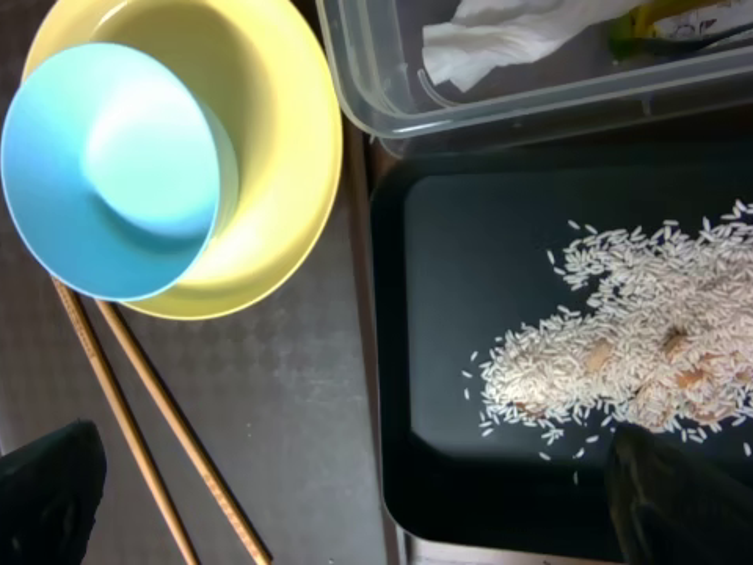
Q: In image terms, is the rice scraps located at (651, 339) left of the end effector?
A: No.
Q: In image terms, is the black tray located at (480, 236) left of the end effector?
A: No.
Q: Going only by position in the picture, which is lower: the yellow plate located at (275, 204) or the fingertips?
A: The fingertips are lower in the picture.
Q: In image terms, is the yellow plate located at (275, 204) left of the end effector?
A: Yes.
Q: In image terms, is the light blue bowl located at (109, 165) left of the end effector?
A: Yes.
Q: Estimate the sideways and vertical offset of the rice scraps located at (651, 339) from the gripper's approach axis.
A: Go 0.142 m to the right and 0.053 m down.
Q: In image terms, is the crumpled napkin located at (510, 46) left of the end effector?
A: No.
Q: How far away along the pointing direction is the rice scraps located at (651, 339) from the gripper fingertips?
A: I'd say 0.135 m.
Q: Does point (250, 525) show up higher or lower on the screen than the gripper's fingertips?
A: Point (250, 525) is lower in the image.
